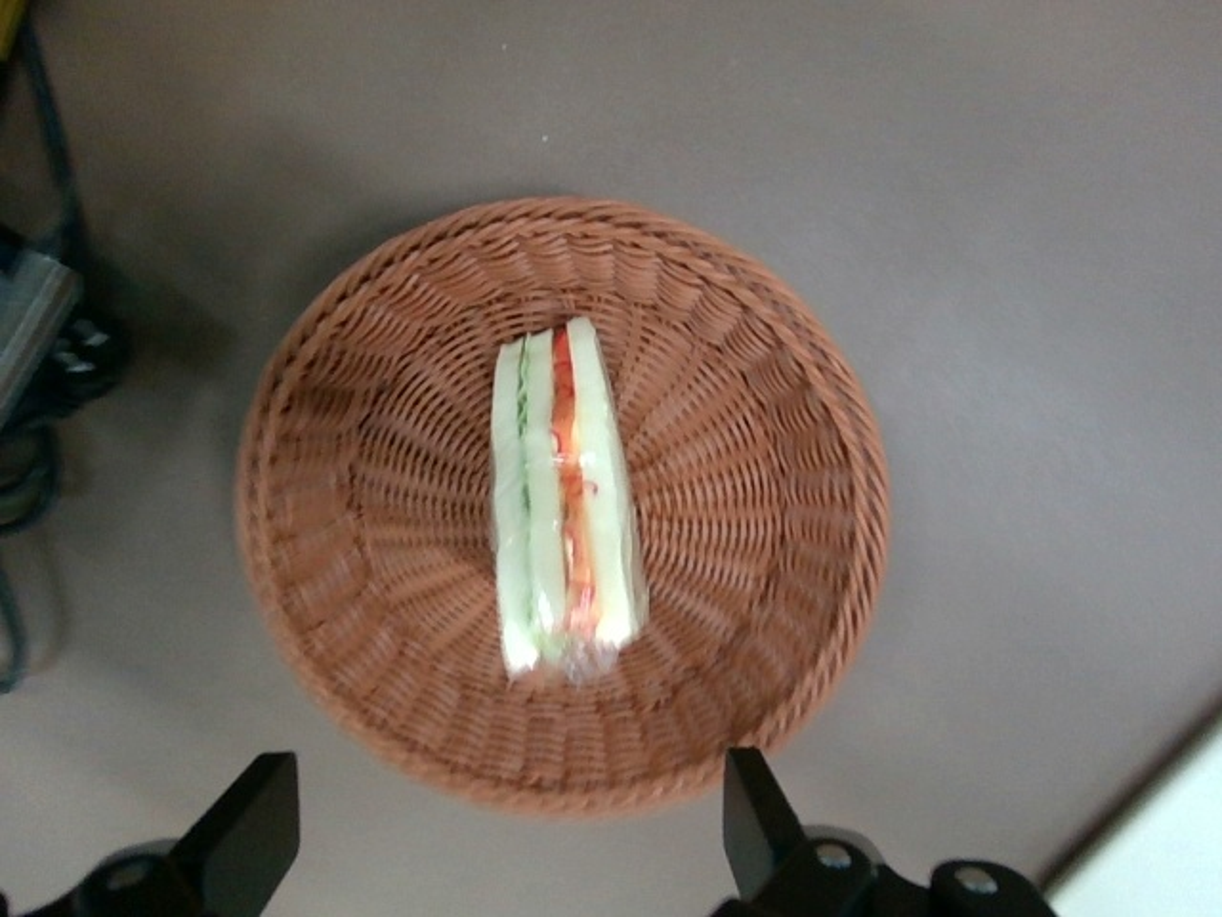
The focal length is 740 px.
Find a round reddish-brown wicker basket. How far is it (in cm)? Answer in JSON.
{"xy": [753, 447], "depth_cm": 36.1}
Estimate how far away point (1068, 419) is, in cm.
36.6
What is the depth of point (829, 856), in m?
0.104
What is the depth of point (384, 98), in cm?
33.7
